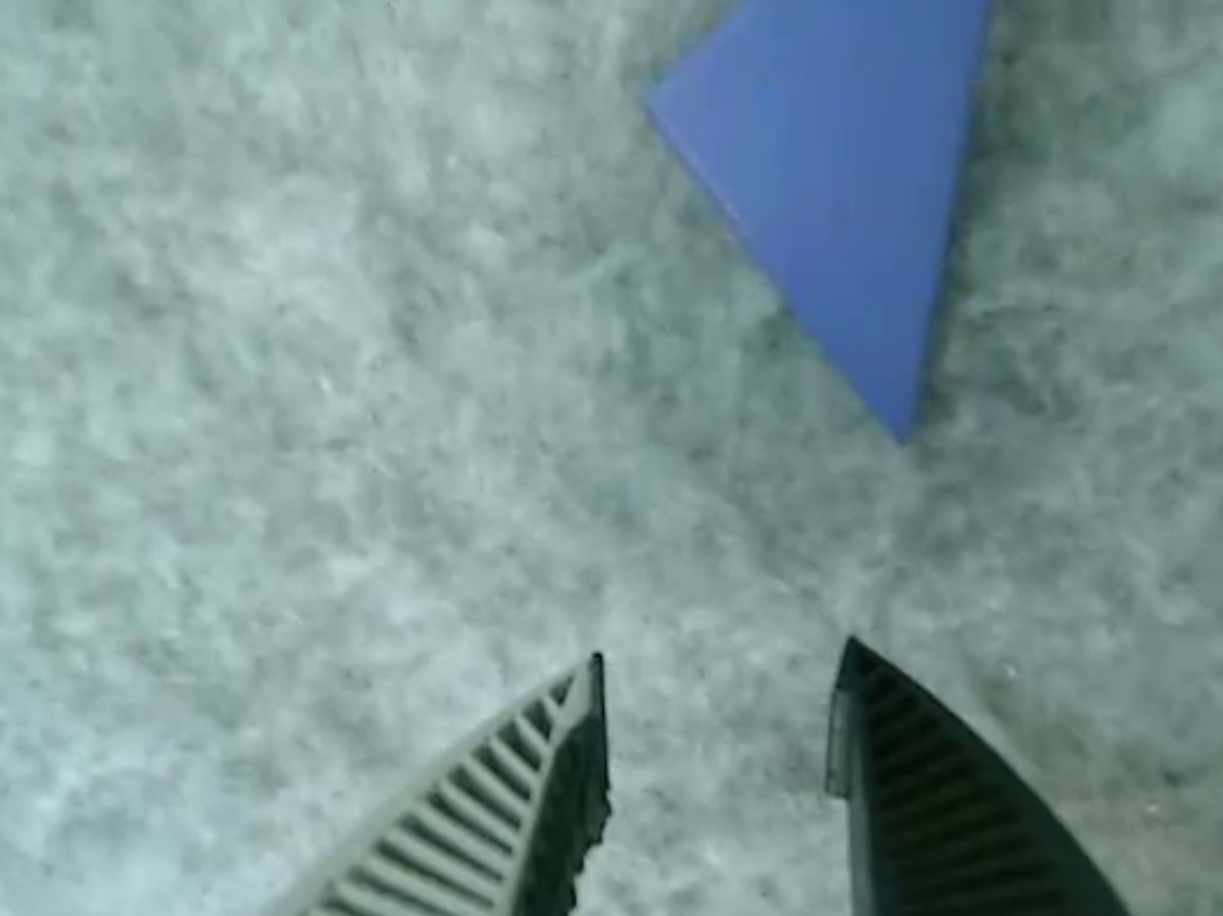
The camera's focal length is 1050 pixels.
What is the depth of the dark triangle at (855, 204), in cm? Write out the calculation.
True size ≈ 2.8 cm
Opposite edges: (698, 177), (954, 221)
Size in pixels = √((954 − 698)² + (221 − 177)²) = 260 px
Distance = focal length × true size ÷ size in pixels = 1050 × 2.8 ÷ 260 = 11.3 cm
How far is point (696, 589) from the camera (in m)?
0.14
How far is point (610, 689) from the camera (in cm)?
14.1
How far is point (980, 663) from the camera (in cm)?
14.0
